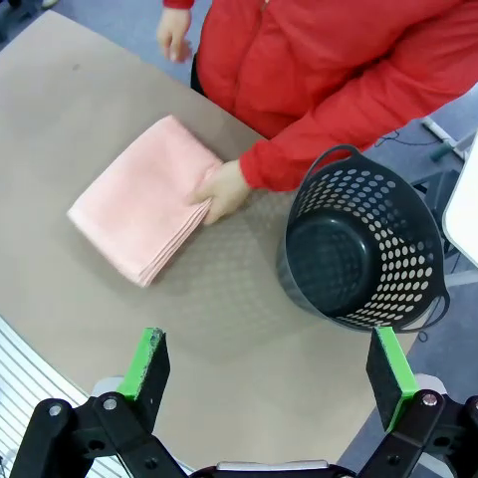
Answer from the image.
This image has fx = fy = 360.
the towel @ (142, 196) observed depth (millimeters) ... 589
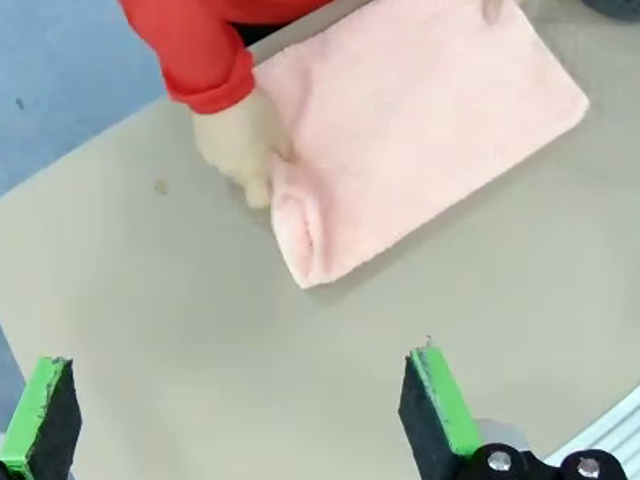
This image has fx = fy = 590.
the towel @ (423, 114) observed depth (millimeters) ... 661
